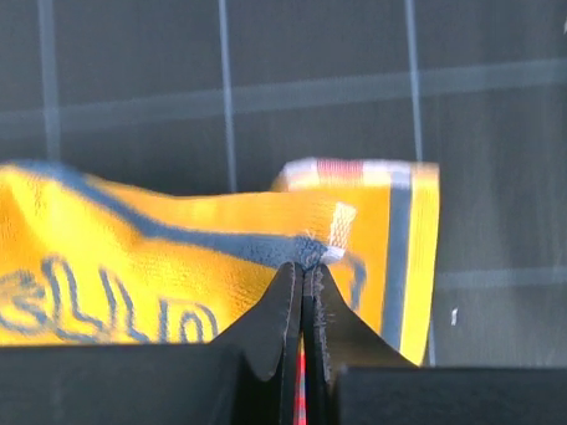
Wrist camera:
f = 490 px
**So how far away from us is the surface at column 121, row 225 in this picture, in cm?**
19.7 centimeters

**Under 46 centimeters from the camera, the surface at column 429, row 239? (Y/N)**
Y

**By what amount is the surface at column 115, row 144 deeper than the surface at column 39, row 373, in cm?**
26.0 centimeters

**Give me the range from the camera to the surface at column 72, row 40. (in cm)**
30.1 centimeters

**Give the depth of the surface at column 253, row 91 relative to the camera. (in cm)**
28.1 centimeters

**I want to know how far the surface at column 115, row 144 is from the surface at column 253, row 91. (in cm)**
8.8 centimeters

